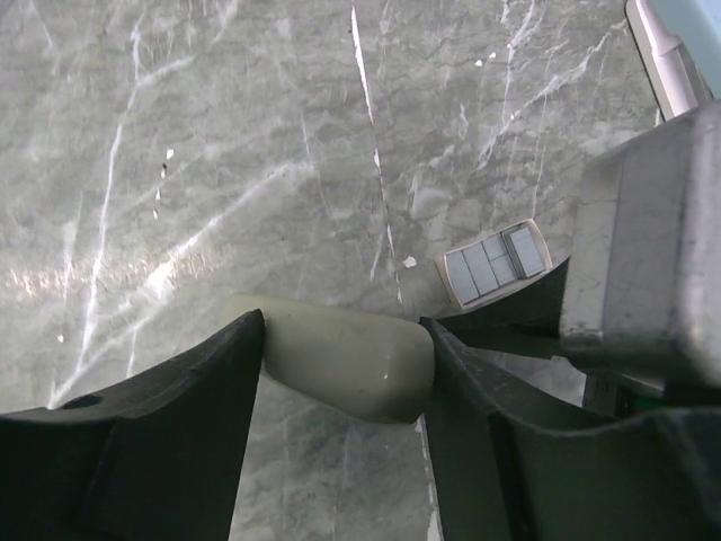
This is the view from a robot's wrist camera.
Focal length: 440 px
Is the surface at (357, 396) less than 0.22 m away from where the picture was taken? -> yep
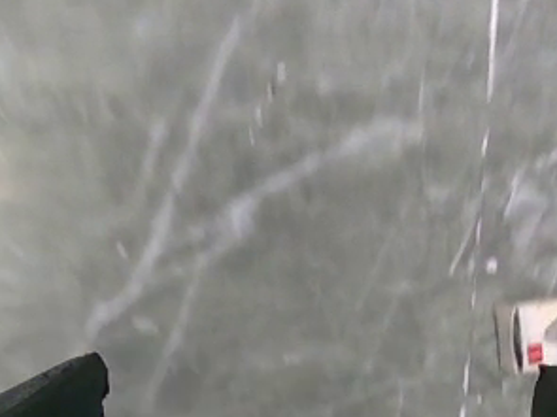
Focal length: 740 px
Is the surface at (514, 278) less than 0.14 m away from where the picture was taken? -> nope
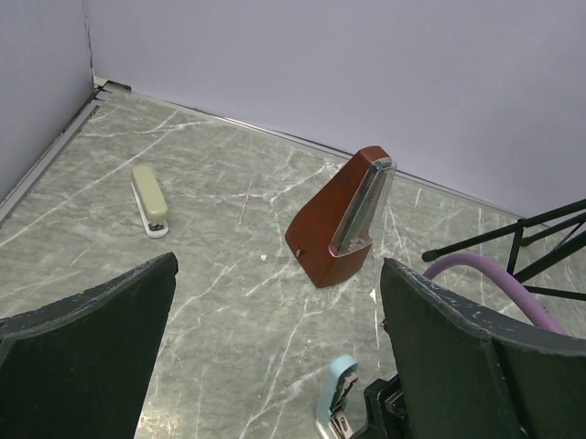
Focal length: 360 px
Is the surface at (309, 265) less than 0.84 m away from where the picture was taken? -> yep
